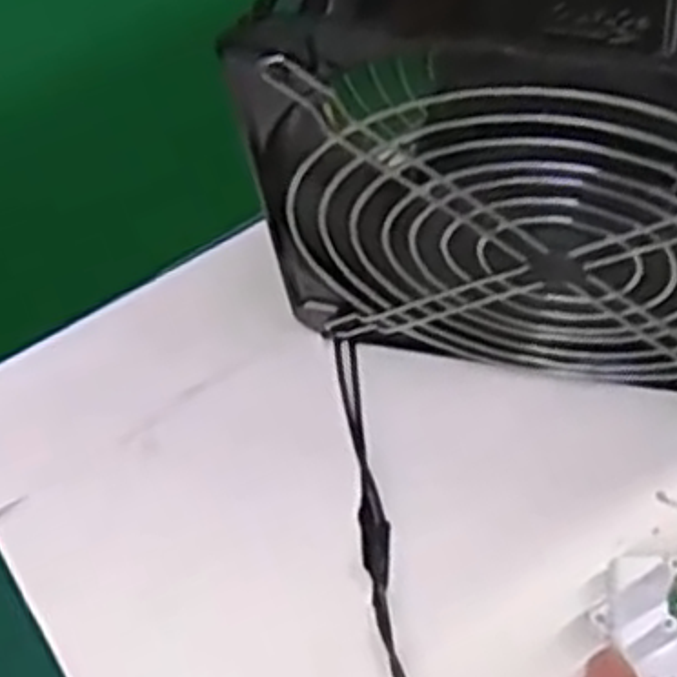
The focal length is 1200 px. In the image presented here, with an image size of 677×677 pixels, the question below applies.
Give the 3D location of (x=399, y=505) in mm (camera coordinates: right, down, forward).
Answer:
(18, 47, 346)

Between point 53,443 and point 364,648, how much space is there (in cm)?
11.0

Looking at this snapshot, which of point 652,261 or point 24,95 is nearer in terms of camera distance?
point 652,261

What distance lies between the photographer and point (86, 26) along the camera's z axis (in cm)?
56.7

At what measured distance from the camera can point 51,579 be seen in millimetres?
348

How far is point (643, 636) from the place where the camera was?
31.4cm

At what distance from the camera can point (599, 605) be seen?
32.4 cm

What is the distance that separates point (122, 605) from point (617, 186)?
0.181 metres

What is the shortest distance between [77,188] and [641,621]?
1.211ft

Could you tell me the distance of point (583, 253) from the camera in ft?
0.940

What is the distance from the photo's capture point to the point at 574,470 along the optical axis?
34.9 centimetres

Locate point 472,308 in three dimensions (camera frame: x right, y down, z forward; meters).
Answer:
(0.036, -0.008, 0.325)

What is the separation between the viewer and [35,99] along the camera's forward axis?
567 mm

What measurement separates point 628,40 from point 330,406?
0.545ft

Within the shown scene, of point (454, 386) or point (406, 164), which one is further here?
point (454, 386)

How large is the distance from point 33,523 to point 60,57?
0.929ft

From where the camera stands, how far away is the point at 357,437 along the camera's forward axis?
0.357 meters

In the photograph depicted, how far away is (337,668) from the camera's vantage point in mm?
328

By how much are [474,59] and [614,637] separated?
0.162 metres

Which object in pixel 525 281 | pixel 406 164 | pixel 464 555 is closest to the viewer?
pixel 406 164

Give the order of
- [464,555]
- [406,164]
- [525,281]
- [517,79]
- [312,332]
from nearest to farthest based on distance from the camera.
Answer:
[517,79]
[406,164]
[525,281]
[464,555]
[312,332]

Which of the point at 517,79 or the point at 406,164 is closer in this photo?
the point at 517,79

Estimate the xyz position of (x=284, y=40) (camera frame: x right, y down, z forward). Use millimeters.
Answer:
(-11, -62, 246)
